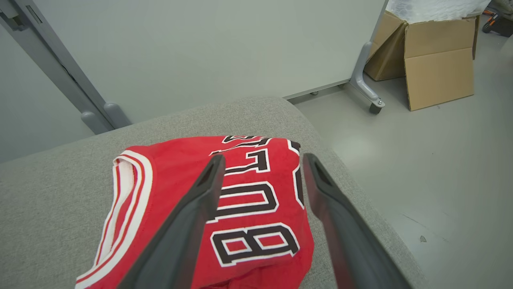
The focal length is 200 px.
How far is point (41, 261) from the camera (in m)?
0.19
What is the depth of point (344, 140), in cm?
77.2
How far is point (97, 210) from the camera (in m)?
0.23
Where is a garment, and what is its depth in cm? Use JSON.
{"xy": [257, 241], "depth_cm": 14.1}
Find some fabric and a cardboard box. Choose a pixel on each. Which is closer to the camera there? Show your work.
Fabric: pixel (56, 183), depth ≈ 25.2 cm
Cardboard box: pixel (423, 51), depth ≈ 81.2 cm
Compare the depths: 25.2 < 81.2
Closer to the camera: fabric
